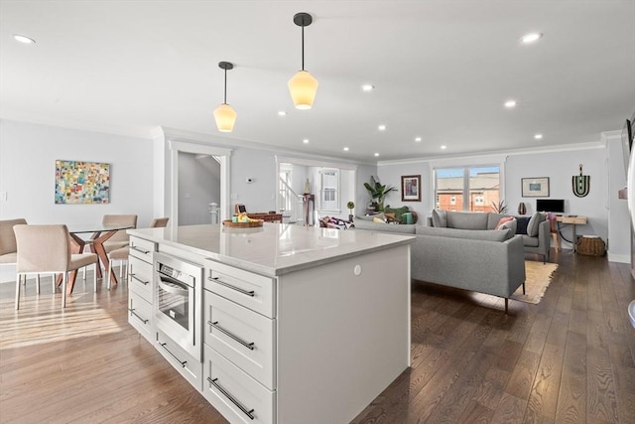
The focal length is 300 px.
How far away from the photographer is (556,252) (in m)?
6.30

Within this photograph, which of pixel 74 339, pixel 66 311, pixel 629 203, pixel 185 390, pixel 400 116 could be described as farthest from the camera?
pixel 400 116

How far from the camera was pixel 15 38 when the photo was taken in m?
2.28

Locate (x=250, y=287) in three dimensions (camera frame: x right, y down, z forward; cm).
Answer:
(-30, 34, 134)

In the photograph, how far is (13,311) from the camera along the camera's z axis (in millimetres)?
3100

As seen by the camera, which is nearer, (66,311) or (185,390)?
(185,390)

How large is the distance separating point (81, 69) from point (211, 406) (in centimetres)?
313

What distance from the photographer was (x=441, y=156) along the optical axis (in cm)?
852

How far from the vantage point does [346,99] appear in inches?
147

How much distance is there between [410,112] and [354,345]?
3.62 meters

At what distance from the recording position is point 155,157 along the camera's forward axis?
5.54 metres

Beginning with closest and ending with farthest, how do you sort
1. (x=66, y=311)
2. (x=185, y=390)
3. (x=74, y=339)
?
(x=185, y=390) < (x=74, y=339) < (x=66, y=311)

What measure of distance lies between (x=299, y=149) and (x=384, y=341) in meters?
5.97

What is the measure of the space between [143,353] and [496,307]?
3371mm

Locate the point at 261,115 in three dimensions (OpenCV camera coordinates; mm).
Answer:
(-822, -1411, 4438)

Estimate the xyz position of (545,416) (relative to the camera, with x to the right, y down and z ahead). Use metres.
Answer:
(1.20, 1.08, 1.60)

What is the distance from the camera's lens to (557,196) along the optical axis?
6980mm

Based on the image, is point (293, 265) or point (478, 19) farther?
point (478, 19)

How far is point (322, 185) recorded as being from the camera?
10.7 meters

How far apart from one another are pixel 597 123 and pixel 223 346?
6354 millimetres

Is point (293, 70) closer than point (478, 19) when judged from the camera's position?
No

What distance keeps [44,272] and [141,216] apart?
230 cm

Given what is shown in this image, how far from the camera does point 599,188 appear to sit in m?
6.47
